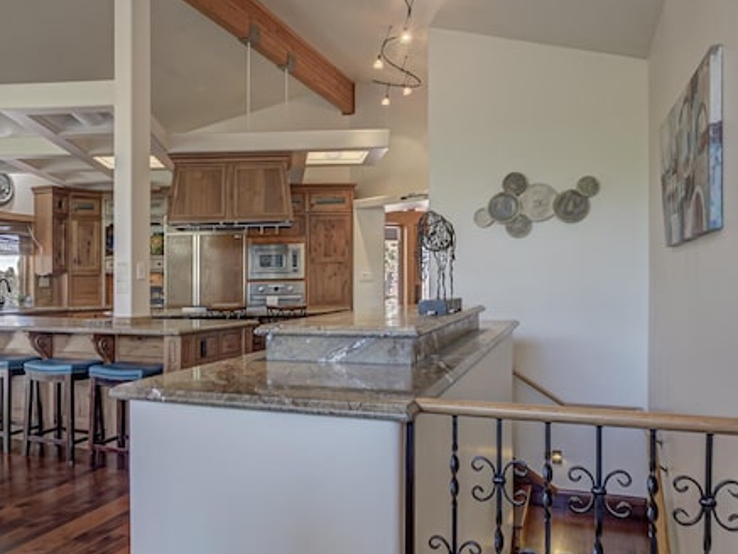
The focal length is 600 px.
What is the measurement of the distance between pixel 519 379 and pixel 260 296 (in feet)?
13.4

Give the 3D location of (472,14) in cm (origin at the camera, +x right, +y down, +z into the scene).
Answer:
(77, -199, 475)

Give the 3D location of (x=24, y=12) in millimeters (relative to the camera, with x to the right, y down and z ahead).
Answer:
(-2863, -2194, 4813)

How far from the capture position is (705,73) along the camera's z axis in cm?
257

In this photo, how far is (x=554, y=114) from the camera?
16.1 ft

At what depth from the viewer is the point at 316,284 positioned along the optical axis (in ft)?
26.2

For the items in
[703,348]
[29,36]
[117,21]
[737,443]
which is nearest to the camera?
[737,443]

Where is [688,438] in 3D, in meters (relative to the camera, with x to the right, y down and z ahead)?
(1.57, 0.80, 3.11)

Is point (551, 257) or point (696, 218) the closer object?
point (696, 218)

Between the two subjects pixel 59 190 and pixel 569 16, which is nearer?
pixel 569 16

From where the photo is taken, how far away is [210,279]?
7.88 m

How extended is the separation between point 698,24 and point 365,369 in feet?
7.15

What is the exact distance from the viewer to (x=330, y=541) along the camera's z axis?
5.09 feet

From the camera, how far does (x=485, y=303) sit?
5015 mm

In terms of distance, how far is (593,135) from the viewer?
4.84 m

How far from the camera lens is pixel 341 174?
27.0 feet

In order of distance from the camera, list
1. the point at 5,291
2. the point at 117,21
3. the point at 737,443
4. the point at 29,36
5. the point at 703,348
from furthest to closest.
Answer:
1. the point at 5,291
2. the point at 29,36
3. the point at 117,21
4. the point at 703,348
5. the point at 737,443

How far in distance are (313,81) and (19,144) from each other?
3.35m

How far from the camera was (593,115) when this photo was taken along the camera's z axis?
4.85m

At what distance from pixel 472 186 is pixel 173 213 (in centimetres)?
322

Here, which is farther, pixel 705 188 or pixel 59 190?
pixel 59 190

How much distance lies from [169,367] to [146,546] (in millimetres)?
2182

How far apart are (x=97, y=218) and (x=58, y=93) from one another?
4.78 metres
